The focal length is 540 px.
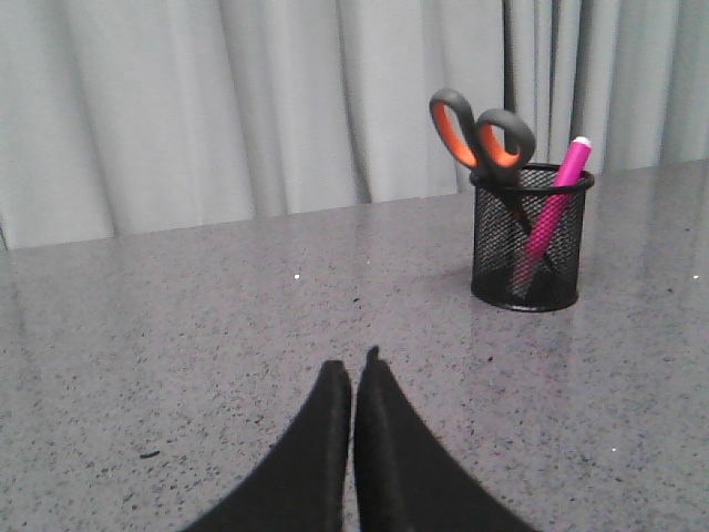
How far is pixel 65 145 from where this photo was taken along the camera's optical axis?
0.557 m

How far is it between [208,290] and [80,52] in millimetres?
282

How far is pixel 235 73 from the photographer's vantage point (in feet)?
2.034

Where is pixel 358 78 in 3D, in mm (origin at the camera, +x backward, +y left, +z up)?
(-668, -4, 201)

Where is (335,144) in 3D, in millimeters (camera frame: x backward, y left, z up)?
(-684, 26, 122)

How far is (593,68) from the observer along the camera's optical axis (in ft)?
2.618

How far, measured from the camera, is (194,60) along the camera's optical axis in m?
0.574

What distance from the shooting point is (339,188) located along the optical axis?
706 mm

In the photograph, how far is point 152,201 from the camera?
2.020 ft

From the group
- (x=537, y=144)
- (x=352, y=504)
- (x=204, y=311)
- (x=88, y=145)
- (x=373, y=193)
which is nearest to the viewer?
(x=352, y=504)

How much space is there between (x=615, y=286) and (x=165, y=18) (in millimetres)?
493

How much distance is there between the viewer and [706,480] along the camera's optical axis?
0.237 metres

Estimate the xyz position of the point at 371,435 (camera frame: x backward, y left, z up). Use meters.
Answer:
(-0.088, -0.003, -0.031)

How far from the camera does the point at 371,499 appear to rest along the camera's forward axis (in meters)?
0.081

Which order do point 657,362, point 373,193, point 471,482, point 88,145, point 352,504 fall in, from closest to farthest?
point 471,482, point 352,504, point 657,362, point 88,145, point 373,193

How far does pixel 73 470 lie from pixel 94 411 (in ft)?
0.154

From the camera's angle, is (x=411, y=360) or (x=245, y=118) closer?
(x=411, y=360)

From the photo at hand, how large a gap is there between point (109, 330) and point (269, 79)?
1.160 feet

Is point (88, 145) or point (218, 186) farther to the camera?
point (218, 186)

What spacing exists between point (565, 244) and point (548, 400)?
135mm

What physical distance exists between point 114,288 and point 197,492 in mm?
274

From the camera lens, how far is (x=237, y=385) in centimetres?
32.3

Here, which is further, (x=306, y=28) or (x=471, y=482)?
(x=306, y=28)
